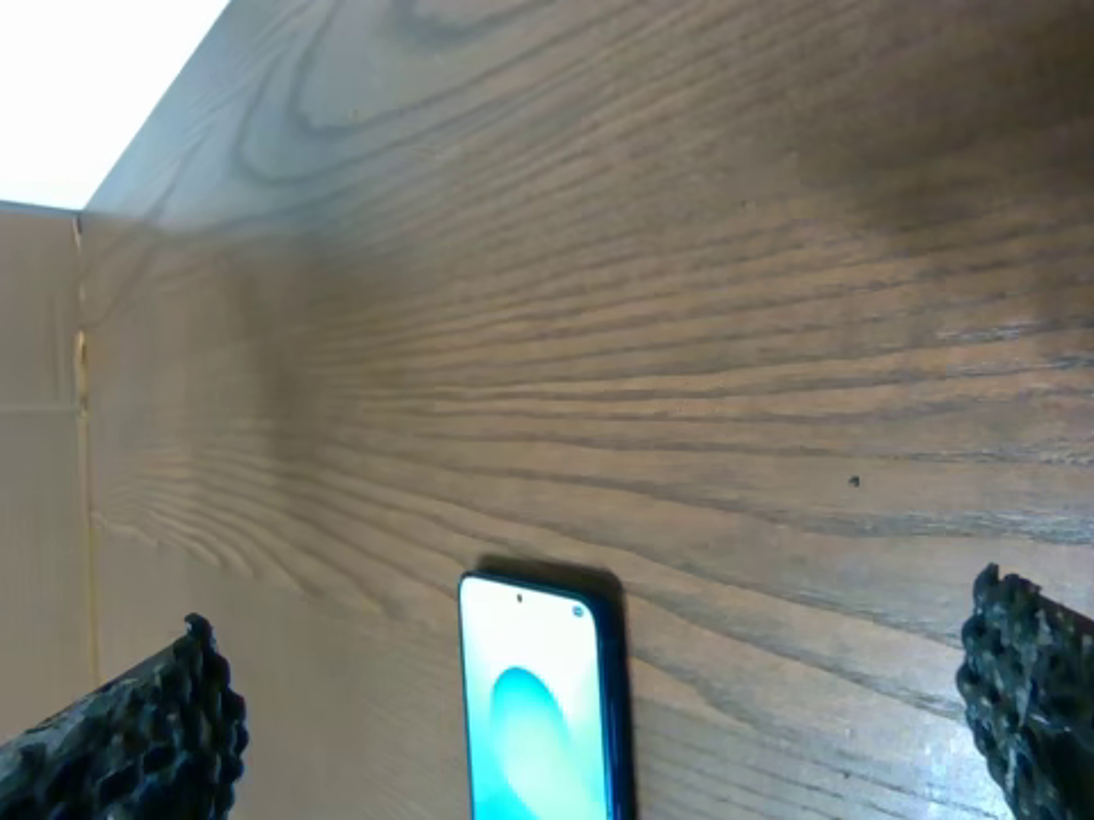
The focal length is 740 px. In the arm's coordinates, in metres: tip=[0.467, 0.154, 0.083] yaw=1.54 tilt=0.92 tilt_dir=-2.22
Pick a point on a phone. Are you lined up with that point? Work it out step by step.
Phone: pixel (543, 641)
Going straight down, the gripper lands at: (889, 588)
Error right in the image ≈ -0.107 m
Error up in the image ≈ -0.030 m
Image right, in the arm's axes = (cos(yaw), sin(yaw)) = (cos(1.54), sin(1.54)) = (0.031, 1.000)
Image up, in the arm's axes = (-sin(yaw), cos(yaw)) = (-1.000, 0.031)
Move = error right × image right + error up × image up = -0.107 × (0.031, 1.000) + (-0.030) × (-1.000, 0.031) = (0.027, -0.108) m
Target = tip + move = (0.467, 0.154) + (0.027, -0.108) = (0.494, 0.046) m
Length of the move = √(0.027² + (-0.108)²) = 0.111 m
Lined up (within 0.02 m)? 0.111 ≥ 0.02, so no
